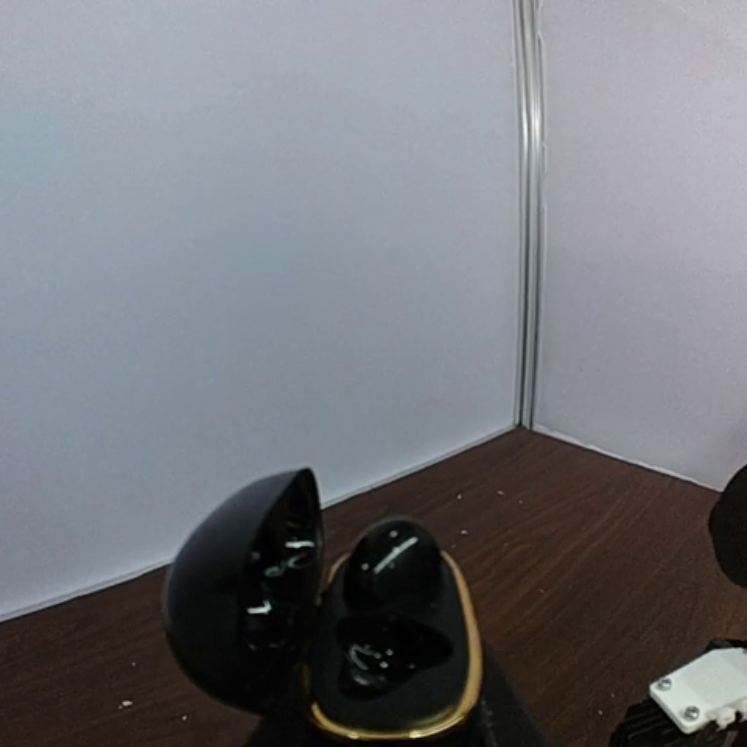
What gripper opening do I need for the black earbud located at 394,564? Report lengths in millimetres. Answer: It's about 15mm across.
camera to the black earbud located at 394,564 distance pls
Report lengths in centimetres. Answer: Around 8cm.
